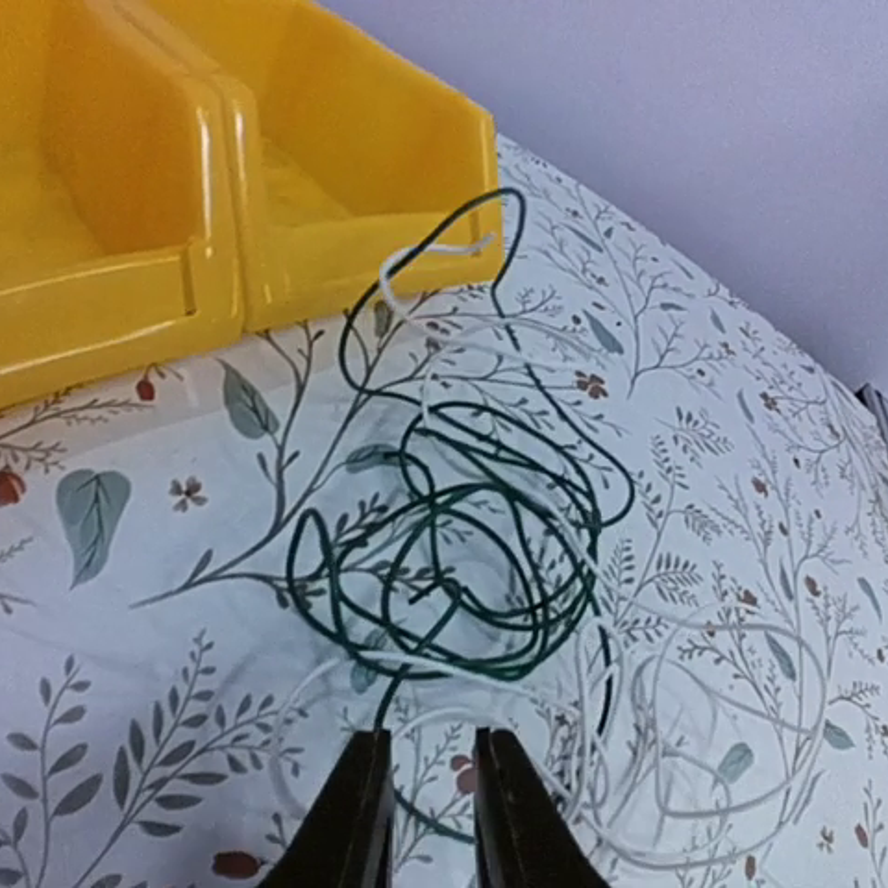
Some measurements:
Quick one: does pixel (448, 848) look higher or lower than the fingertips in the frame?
Pixel (448, 848) is lower in the frame.
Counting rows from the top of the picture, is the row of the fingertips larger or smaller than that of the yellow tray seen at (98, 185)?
The row number is larger for the fingertips.
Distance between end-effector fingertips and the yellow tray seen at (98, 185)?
Estimated at 20.3 cm.
